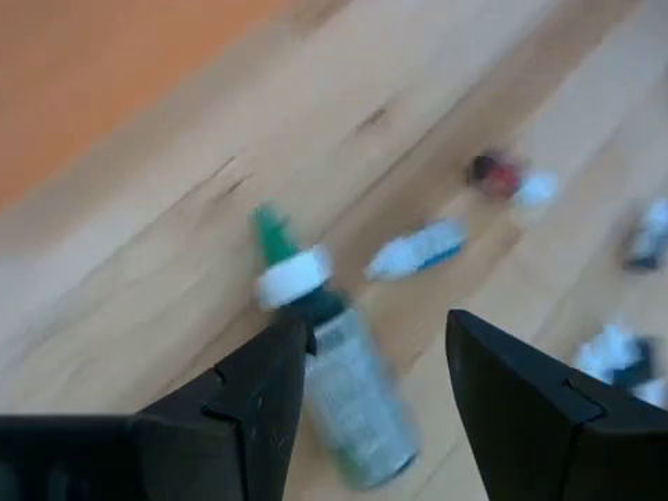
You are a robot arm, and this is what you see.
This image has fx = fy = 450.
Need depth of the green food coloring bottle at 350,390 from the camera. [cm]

Approximately 17.3 cm

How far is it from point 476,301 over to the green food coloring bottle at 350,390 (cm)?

Approximately 9.7 cm

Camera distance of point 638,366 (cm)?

Approximately 24.8 cm

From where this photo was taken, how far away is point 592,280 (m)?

Approximately 0.263 m

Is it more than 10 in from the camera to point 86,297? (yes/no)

No

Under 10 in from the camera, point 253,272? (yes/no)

Yes

